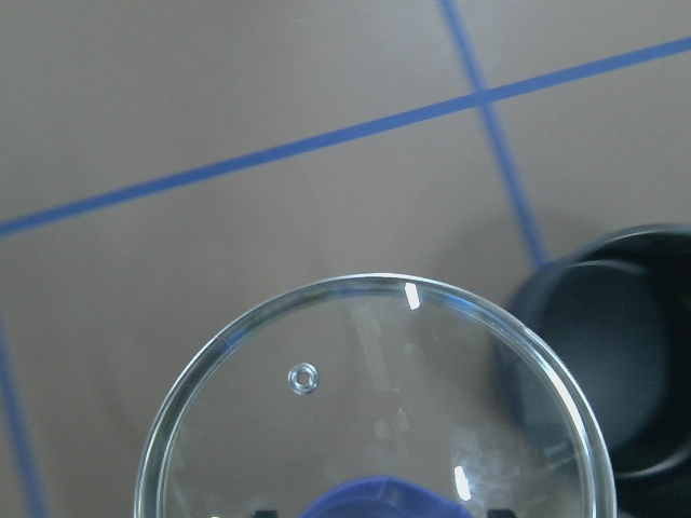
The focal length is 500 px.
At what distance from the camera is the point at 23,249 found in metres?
0.38

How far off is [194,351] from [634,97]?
37.2 centimetres

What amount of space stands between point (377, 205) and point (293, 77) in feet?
0.39

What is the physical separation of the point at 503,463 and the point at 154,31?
38.2 centimetres

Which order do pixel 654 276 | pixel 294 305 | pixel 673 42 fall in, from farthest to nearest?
1. pixel 673 42
2. pixel 654 276
3. pixel 294 305

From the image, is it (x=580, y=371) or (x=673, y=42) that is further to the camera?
(x=673, y=42)

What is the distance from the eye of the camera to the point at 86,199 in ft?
1.24

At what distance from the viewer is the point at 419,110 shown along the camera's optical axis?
37.4 centimetres

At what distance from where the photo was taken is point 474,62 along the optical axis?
1.231 feet

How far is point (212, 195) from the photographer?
374mm

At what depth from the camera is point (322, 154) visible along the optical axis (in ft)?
1.23

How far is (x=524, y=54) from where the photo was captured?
0.37m

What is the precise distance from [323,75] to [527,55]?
15.3cm

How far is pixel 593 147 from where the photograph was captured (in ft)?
1.20

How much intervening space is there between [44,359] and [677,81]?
0.51 metres

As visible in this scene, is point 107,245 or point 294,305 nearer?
point 294,305

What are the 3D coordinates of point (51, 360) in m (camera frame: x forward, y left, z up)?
(0.367, 0.216, -0.073)

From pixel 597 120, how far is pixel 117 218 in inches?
14.31

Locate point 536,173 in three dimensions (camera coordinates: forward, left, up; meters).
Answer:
(0.367, -0.139, 0.064)

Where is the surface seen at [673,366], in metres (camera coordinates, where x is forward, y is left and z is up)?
(0.343, -0.225, -0.072)

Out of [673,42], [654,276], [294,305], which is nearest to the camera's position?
[294,305]

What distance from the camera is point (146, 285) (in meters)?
0.37

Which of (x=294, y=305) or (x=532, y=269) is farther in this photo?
(x=532, y=269)
